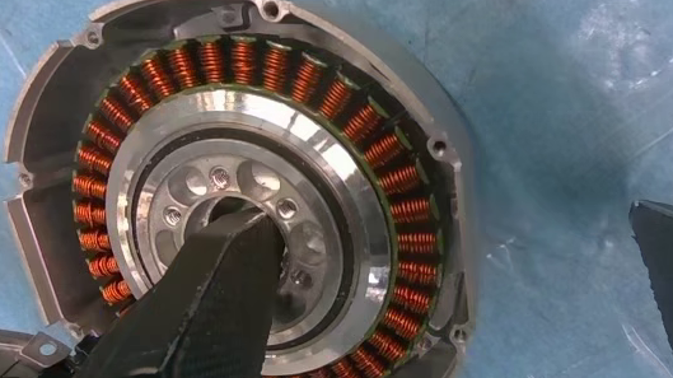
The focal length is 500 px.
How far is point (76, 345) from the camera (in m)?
0.106
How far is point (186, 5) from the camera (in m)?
0.088
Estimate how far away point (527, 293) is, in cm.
12.0
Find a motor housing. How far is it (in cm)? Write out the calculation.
Position in the image: (331, 227)
Edges: (45, 55), (462, 355)
Apparent span = √((462 - 45)² + (355 - 55)²) = 514 px
True span ≈ 9.6 cm
Distance from the camera = focal length × true span / apparent span = 500 × 9.6 / 514 = 9.3 cm
